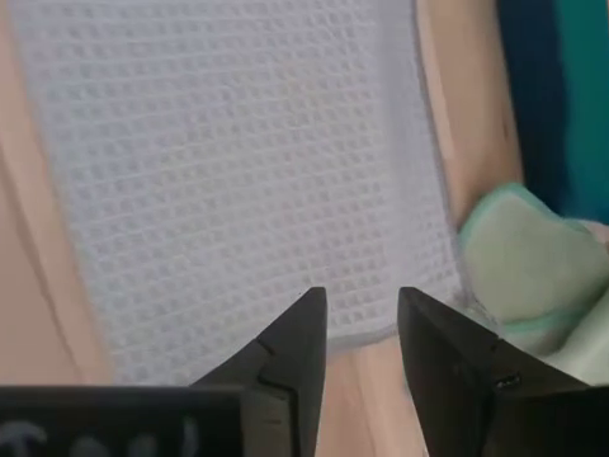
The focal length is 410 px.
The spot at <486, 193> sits 25.3 cm from the camera.
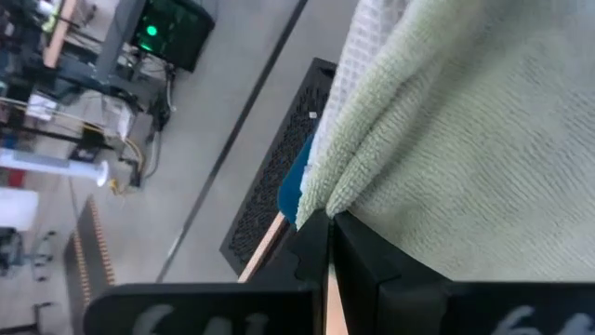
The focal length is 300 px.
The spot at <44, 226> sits 428.1 cm from the camera.
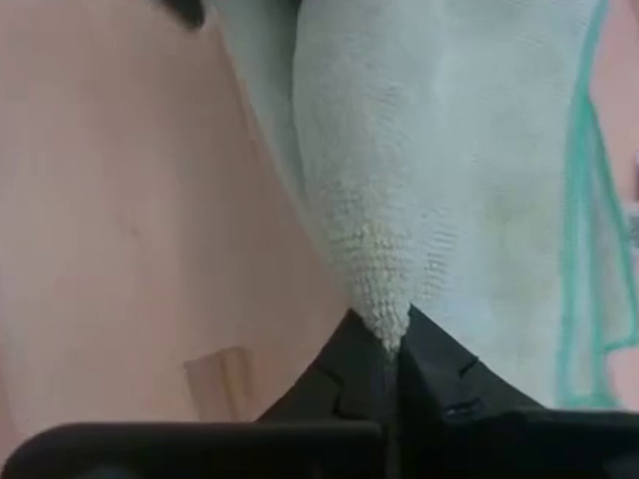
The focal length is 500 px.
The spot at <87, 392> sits 16.2 cm from the camera.
